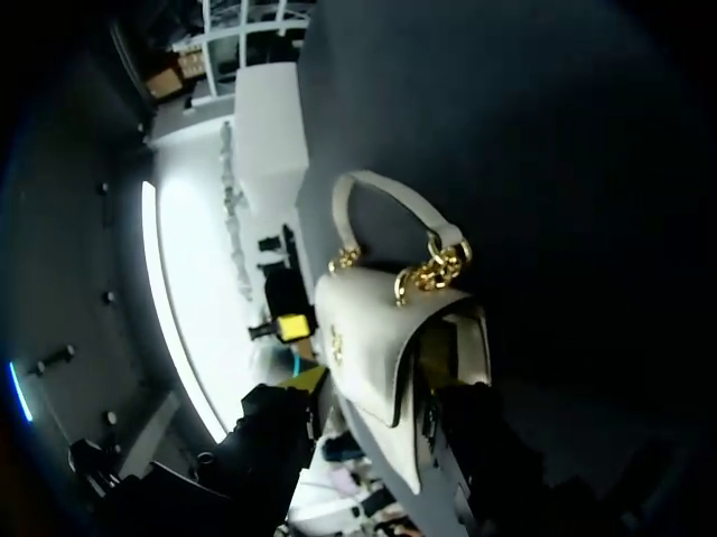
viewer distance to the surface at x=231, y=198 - 69.1 in.
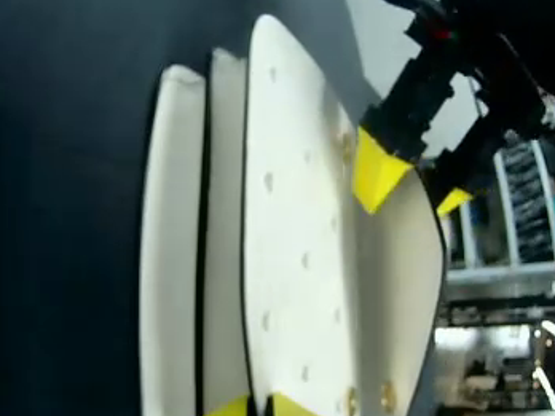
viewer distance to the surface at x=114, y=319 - 4.4 in.
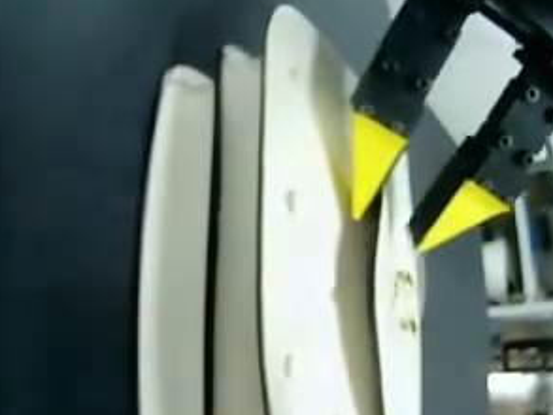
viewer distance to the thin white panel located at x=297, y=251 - 4.8 in.
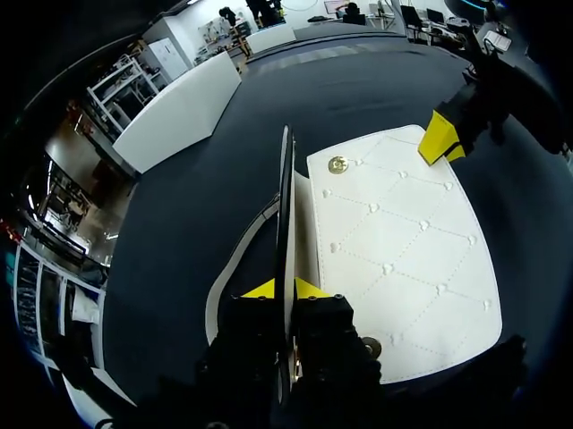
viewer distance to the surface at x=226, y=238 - 8.8 in.
